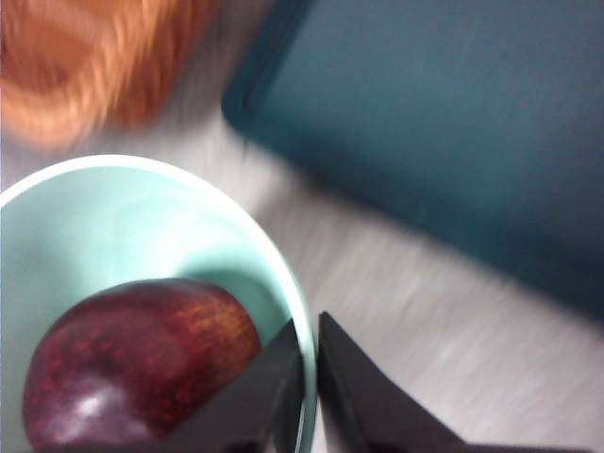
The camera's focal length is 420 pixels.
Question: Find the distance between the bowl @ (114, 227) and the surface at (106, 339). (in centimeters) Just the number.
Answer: 4.9

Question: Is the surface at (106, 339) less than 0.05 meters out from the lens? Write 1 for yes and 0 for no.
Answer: 0

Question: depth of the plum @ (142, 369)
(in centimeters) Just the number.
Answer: 10.8

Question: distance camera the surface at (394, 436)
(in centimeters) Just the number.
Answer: 6.7

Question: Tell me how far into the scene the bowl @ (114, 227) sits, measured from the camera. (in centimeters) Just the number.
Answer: 14.7

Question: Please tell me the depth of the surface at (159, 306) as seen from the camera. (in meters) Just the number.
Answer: 0.119

